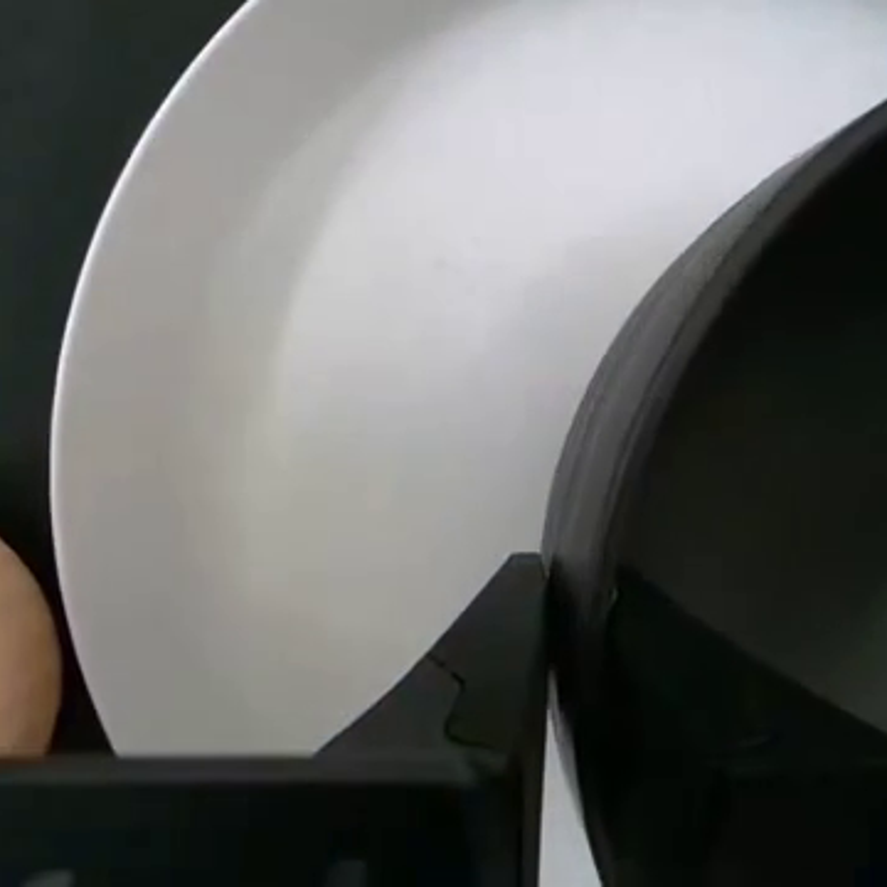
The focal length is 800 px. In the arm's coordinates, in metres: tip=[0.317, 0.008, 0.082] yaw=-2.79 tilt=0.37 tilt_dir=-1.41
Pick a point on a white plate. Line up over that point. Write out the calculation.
White plate: at (427, 173)
Spot straight below the gripper: (504, 527)
Gap right in the image ~ -0.020 m
Gap up in the image ~ 0.090 m
Image right, in the arm's axes = (cos(yaw), sin(yaw)) = (cos(-2.79), sin(-2.79)) = (-0.939, -0.344)
Image up, in the arm's axes = (-sin(yaw), cos(yaw)) = (0.344, -0.939)
Move = gap right * image right + gap up * image up = -0.020 * (-0.939, -0.344) + 0.090 * (0.344, -0.939) = (0.050, -0.078) m
Target = tip + move = (0.317, 0.008) + (0.050, -0.078) = (0.367, -0.070) m
Distance to move = sqrt(0.050**2 + (-0.078)**2) = 0.093 m
Lined up already (within 0.02 m)? 0.093 >= 0.02, so no
